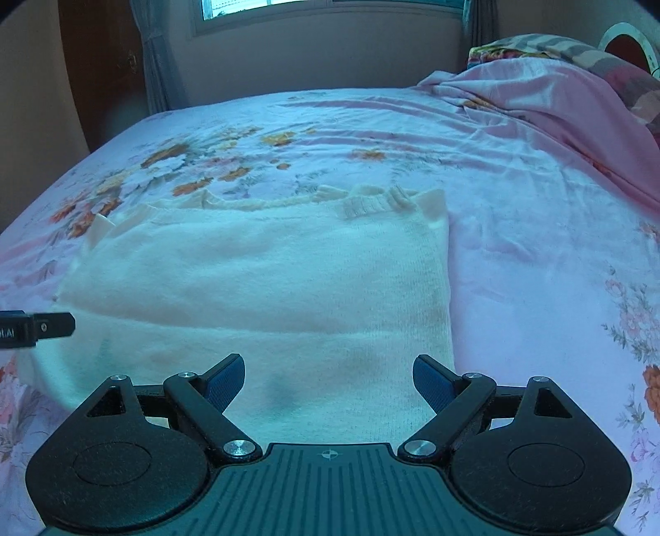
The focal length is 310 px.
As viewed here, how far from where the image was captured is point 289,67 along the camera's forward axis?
4.679ft

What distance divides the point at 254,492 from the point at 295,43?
74.77 inches

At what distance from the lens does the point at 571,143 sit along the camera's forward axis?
0.42 metres

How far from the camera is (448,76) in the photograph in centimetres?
72.5

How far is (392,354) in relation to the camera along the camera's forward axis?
191 millimetres

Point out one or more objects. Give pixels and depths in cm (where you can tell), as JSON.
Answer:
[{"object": "window", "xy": [330, 7]}, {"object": "ribbed neckline", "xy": [371, 202], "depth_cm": 30.4}, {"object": "rumpled pink blanket", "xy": [556, 103], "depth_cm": 40.6}, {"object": "striped pillow", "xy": [577, 49]}]

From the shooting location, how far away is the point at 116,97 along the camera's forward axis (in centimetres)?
151.1

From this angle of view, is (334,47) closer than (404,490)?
No

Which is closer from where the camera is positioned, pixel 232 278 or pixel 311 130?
pixel 232 278

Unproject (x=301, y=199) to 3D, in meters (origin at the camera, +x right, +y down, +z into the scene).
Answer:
(-0.032, -0.096, 0.339)

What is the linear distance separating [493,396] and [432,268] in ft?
0.52

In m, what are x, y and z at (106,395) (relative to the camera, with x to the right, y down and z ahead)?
(-0.066, 0.032, 0.068)

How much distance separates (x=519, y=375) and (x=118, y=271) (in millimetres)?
362

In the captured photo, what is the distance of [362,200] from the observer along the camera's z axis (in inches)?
12.15

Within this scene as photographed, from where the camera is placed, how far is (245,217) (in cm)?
31.4

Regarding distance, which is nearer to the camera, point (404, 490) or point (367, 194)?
point (404, 490)

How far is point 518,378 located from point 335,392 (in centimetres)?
12.2

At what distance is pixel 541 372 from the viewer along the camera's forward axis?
17.0 centimetres
